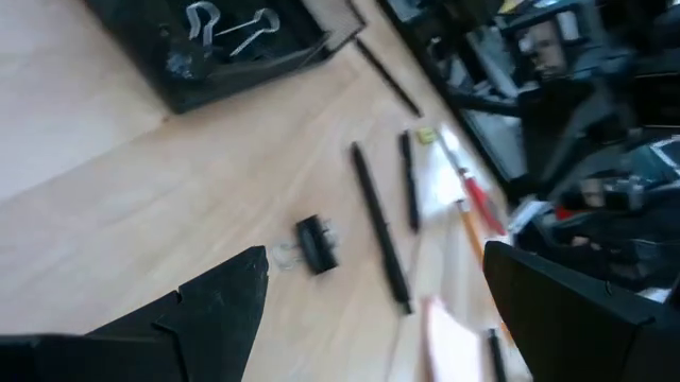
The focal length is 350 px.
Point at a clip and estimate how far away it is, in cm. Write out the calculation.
Location: (313, 245)
Edge pixels: (302, 219), (325, 271)
Size in the image = sqrt((325 - 302)**2 + (271 - 219)**2) = 57 px
Physical size ~ 3.2 cm
Distance = focal length * physical size / size in the image = 350 * 3.2 / 57 = 19.6 cm
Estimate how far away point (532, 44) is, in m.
0.248
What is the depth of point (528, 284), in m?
0.083
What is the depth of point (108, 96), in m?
0.150
